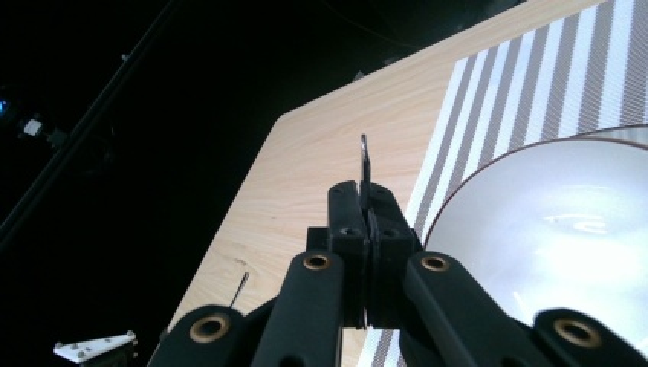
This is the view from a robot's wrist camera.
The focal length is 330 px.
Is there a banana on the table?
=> No, there is no banana on the table.
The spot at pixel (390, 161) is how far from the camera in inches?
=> 14.7 inches.
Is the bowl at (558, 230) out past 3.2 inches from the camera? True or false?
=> True.
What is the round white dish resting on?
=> A striped placemat
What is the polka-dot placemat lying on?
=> The placemat is striped, not polka-dot, and it lies on a light wooden table.
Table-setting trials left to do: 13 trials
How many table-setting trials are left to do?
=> 13 trials
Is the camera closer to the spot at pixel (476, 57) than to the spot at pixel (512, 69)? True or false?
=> False.
